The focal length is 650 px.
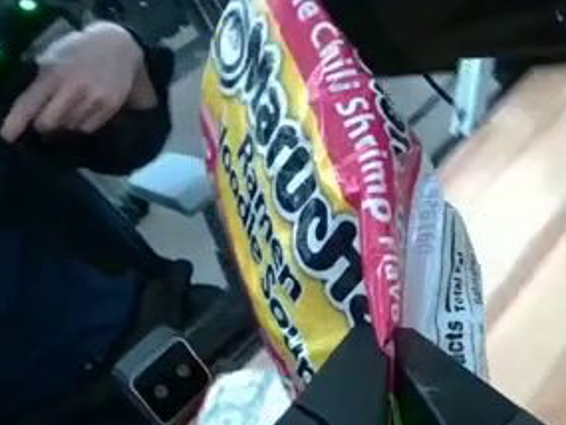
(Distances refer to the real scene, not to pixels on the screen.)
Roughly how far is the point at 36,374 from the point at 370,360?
0.799 meters

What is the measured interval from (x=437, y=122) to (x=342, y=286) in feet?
1.661

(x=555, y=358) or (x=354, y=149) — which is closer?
(x=354, y=149)

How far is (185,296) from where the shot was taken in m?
0.973

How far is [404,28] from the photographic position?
13.8 centimetres

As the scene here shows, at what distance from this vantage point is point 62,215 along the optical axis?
911 millimetres

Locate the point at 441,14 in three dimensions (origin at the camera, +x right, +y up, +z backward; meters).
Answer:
(0.034, 0.041, -0.136)

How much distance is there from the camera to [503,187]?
45.9 cm

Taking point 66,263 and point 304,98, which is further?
point 66,263

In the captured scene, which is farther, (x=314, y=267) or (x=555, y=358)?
(x=555, y=358)

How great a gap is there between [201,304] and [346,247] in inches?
34.98

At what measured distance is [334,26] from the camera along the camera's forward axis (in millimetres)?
128

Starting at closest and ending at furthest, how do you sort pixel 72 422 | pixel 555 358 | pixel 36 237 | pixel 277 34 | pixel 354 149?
pixel 354 149 → pixel 277 34 → pixel 555 358 → pixel 72 422 → pixel 36 237

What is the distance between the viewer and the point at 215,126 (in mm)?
153

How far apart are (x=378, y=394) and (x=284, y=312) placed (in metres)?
0.047

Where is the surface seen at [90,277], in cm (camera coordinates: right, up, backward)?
(-26.0, -8.9, -89.5)

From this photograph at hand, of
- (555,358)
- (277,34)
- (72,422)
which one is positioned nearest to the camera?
(277,34)

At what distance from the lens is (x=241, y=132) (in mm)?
142

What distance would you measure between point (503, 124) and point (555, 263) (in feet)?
0.651

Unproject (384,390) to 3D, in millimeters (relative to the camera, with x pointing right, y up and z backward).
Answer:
(13, -22, -78)

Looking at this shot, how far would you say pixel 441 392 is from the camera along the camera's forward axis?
3.01 inches

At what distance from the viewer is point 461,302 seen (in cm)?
11.7
